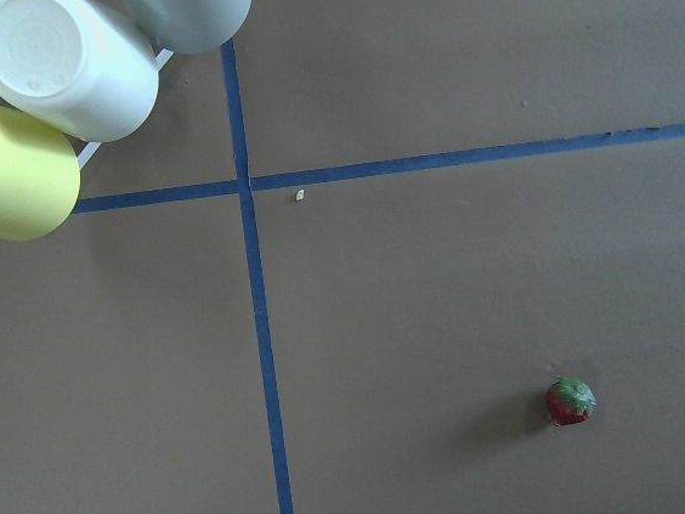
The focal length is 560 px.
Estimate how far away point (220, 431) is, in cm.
41.7
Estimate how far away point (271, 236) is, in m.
0.41
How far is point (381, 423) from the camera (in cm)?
41.5
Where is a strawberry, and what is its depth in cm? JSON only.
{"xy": [570, 397], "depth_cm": 38.5}
